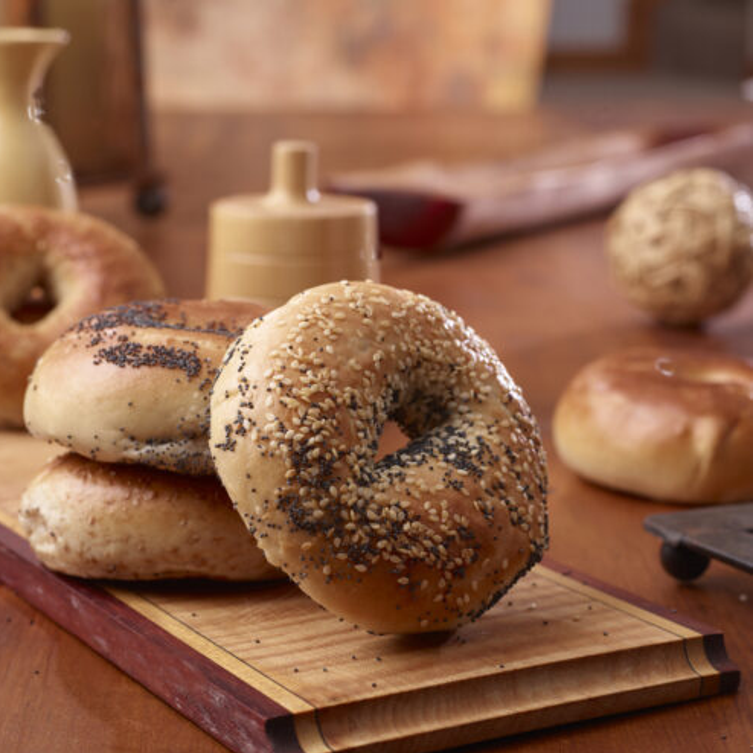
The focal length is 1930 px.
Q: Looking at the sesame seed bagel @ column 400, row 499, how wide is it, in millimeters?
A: 113
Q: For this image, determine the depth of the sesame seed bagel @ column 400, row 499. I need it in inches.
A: 23.4
